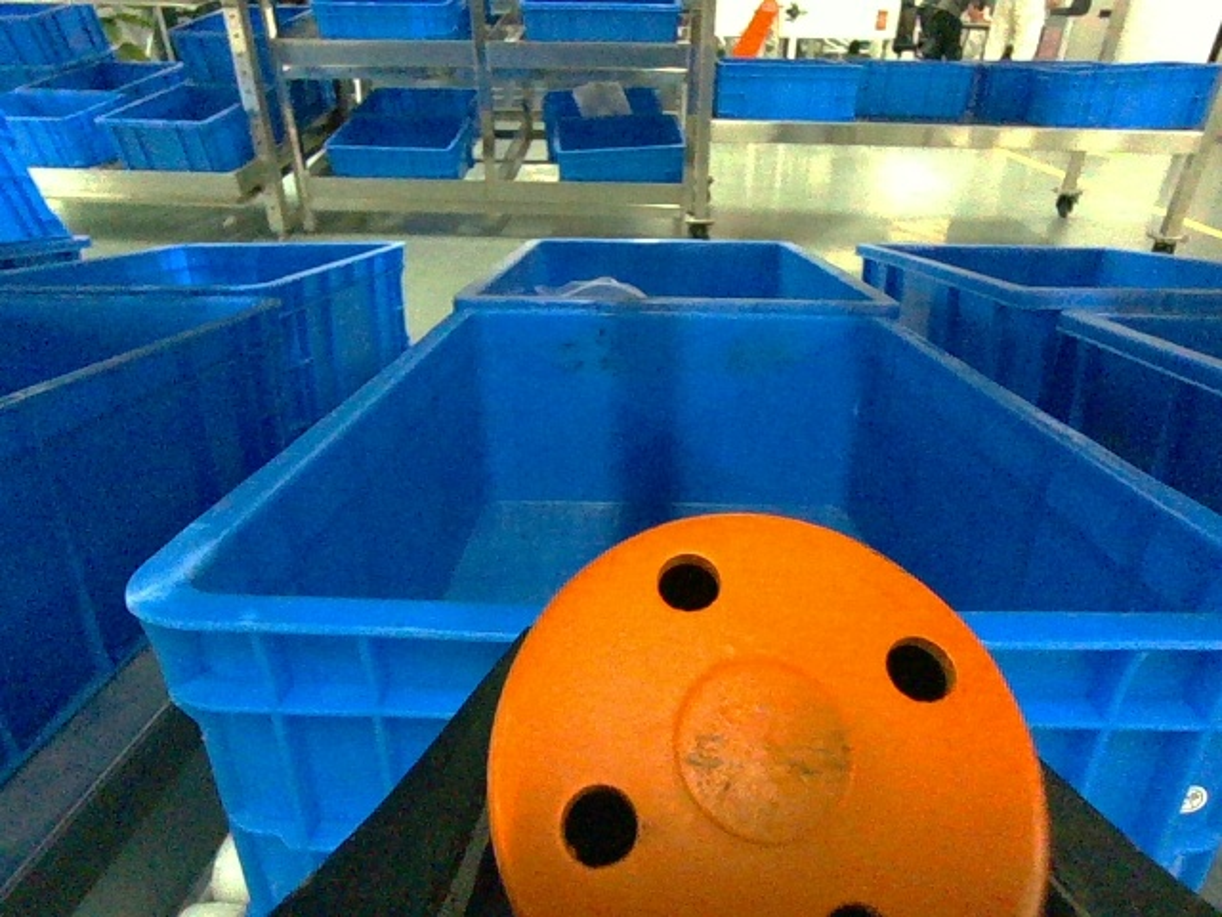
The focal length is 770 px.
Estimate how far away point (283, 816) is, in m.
0.218
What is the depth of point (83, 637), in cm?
39.6
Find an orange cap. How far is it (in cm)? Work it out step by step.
Position in the image: (753, 725)
Endpoints: (497, 716), (1020, 716)
Size in the image = 1020 - 497 = 523 px
True size ~ 4.6 cm
Distance from the camera = focal length * true size / size in the image = 770 * 4.6 / 523 = 6.8 cm
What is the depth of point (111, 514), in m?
0.419
